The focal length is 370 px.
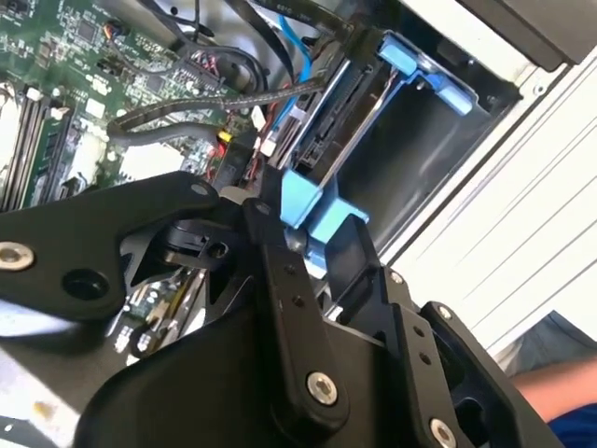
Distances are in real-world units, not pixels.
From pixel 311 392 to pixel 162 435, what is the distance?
25 millimetres

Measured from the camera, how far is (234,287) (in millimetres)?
105

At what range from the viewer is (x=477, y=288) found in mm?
402

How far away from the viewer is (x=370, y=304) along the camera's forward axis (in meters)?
0.114

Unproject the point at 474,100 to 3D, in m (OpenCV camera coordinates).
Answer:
(0.079, -0.054, 0.163)

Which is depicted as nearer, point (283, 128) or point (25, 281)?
point (25, 281)

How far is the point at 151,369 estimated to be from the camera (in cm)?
6.3

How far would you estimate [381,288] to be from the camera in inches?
4.50

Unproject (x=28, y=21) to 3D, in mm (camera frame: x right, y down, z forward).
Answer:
(-205, -154, 279)

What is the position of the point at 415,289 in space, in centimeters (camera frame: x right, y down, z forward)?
(13.1, 7.5, 40.8)

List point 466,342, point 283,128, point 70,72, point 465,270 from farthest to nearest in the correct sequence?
point 465,270
point 70,72
point 283,128
point 466,342

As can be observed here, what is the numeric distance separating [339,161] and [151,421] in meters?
0.149

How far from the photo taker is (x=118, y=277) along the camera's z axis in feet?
0.233

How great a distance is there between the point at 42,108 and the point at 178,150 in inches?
4.30

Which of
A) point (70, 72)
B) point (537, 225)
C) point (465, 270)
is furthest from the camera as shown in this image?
point (465, 270)

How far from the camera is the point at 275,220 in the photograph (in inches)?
4.54

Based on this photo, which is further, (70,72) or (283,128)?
(70,72)

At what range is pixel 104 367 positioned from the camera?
0.218 feet

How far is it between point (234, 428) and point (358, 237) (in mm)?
90

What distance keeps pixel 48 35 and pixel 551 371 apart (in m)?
0.770

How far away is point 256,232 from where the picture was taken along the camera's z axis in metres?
0.105

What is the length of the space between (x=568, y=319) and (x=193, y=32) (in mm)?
637
